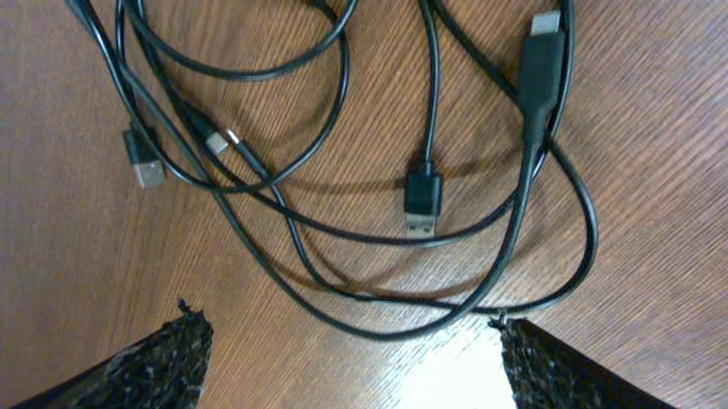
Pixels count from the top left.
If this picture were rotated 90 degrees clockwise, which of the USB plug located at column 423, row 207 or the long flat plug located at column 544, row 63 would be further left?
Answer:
the USB plug
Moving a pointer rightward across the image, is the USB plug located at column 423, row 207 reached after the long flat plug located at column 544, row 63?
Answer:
no
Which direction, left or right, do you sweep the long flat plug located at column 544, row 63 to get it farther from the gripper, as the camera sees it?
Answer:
right
